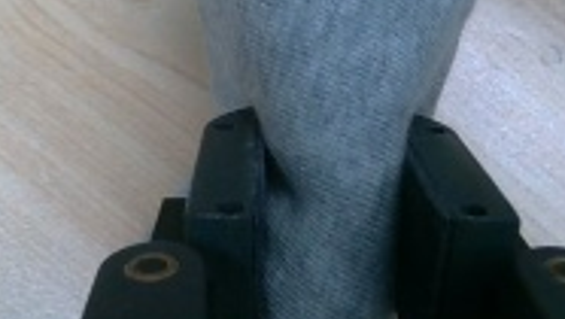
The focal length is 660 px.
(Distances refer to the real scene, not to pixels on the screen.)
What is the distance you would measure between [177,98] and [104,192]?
2.3cm

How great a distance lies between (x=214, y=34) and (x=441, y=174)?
39mm

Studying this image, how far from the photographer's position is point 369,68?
87mm

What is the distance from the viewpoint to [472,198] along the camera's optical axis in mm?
79

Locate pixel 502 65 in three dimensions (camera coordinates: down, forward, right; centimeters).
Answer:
(-2.0, 13.8, 4.6)

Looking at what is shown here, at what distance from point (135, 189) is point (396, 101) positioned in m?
0.059

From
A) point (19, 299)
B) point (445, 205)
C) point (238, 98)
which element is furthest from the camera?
point (19, 299)

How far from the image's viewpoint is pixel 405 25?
88 mm

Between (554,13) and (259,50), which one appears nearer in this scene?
(259,50)

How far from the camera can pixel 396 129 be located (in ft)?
0.299

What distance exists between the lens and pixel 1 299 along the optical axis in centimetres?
12.3

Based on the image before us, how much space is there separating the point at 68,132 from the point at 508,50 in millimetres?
91

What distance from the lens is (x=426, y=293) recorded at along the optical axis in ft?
0.265

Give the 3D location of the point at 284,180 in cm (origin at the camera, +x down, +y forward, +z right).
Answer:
(0.3, 9.2, 0.0)

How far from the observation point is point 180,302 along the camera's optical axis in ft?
0.218

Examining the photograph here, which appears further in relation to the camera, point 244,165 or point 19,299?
point 19,299

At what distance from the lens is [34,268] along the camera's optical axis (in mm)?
124

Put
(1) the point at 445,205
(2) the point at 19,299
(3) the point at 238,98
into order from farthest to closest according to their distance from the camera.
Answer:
(2) the point at 19,299
(3) the point at 238,98
(1) the point at 445,205

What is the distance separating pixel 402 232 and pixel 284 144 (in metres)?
0.020

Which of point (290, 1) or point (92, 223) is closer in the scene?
point (290, 1)

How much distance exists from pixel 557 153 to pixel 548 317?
0.082 meters

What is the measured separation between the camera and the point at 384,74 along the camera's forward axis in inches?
3.48

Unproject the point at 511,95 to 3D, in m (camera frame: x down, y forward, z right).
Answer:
(-0.013, 0.138, 0.048)
